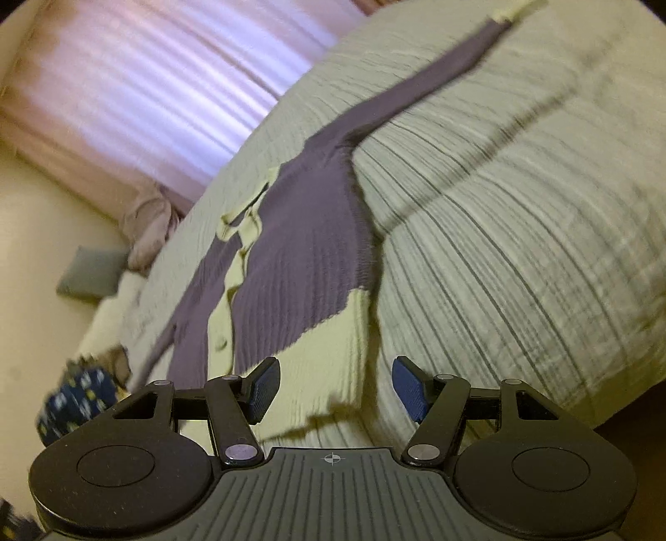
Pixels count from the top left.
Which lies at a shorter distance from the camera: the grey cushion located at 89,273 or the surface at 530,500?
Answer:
The surface at 530,500 is closer to the camera.
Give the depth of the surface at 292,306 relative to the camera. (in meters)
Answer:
Maybe 0.292 m.
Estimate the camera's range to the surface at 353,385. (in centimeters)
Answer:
Roughly 18.0 cm from the viewpoint.
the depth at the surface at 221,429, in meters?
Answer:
Close to 0.064 m.
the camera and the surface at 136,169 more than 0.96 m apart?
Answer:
Yep.
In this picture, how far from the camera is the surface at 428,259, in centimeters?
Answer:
Looks like 19.3 cm.
